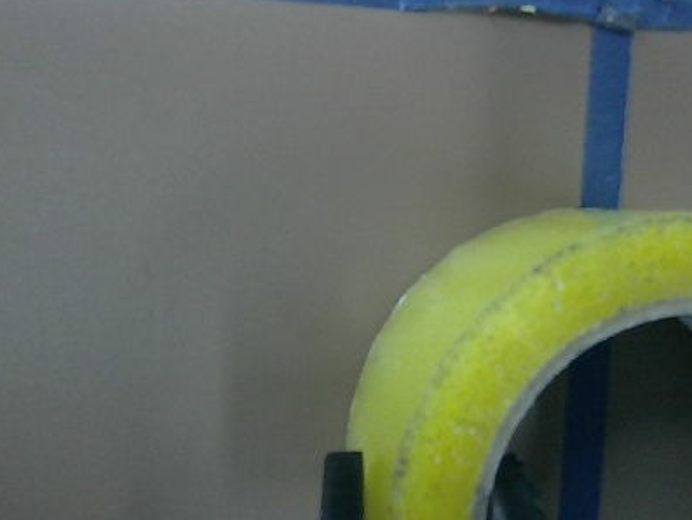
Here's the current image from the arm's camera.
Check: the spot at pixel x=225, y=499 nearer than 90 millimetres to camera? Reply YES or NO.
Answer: NO
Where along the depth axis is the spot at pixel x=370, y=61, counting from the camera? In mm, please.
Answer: 195 millimetres
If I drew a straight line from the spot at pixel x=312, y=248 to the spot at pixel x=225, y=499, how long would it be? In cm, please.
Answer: 6.4 centimetres
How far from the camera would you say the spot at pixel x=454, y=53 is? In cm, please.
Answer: 19.7 centimetres
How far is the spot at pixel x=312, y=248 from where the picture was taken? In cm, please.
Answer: 19.8 centimetres
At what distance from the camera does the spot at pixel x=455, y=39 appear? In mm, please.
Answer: 197 millimetres
